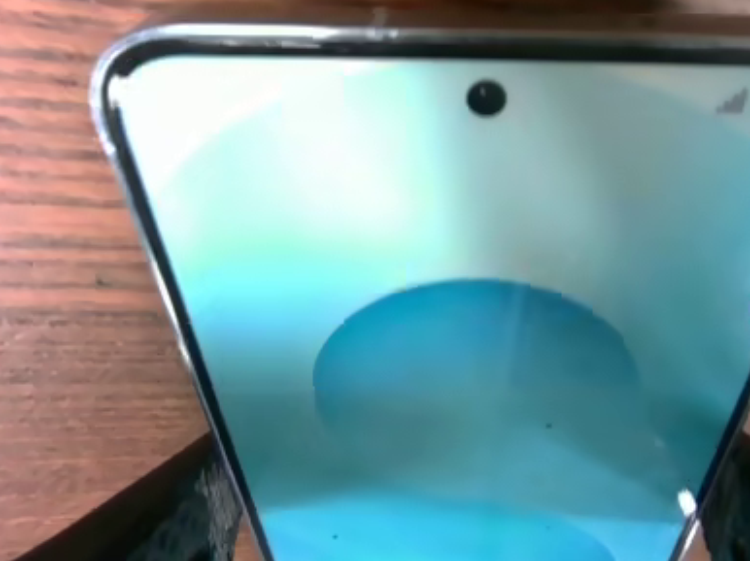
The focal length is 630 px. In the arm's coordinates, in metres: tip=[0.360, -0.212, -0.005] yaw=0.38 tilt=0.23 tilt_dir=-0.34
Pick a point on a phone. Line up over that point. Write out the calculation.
Phone: at (482, 216)
Where the gripper would land: (463, 463)
Offset right in the picture ≈ 0.000 m
Offset up in the picture ≈ 0.049 m
Picture right, in the arm's axes = (cos(yaw), sin(yaw)) = (cos(0.38), sin(0.38)) = (0.929, 0.371)
Picture up, in the arm's axes = (-sin(yaw), cos(yaw)) = (-0.371, 0.929)
Move = offset right · picture right + offset up · picture up = 0.000 · (0.929, 0.371) + 0.049 · (-0.371, 0.929) = (-0.018, 0.046) m
Target = tip + move = (0.360, -0.212) + (-0.018, 0.046) = (0.342, -0.166) m
Distance to move = √((-0.018)² + 0.046²) = 0.049 m
Lined up before moving (within 0.02 m)? 0.049 ≥ 0.02, so no
